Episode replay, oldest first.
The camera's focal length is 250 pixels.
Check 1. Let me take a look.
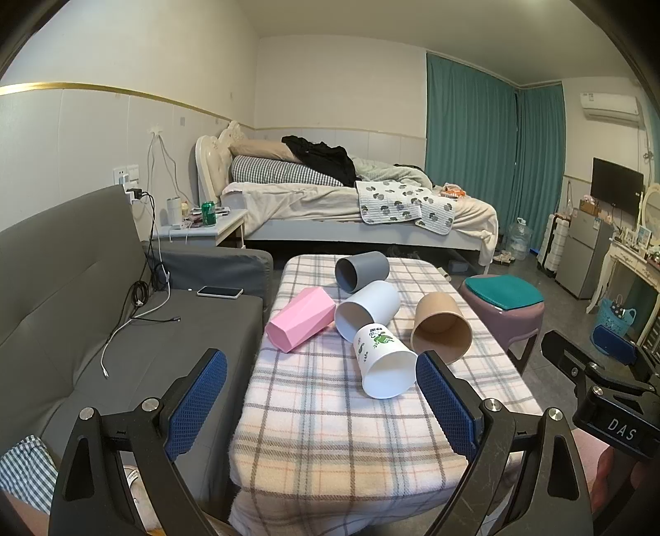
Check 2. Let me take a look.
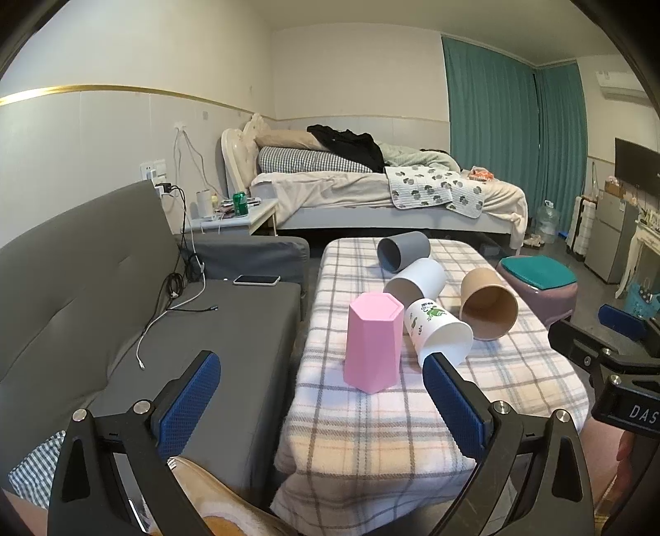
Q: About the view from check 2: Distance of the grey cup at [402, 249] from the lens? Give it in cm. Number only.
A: 45.9
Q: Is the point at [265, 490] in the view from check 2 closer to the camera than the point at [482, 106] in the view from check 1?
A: yes
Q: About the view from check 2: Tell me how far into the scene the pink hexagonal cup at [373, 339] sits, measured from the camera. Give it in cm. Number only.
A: 22.5
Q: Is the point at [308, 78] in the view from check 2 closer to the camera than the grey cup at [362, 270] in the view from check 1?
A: no
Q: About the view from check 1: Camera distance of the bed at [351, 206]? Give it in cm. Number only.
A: 153.6
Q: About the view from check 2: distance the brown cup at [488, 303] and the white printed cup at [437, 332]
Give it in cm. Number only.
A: 18.4
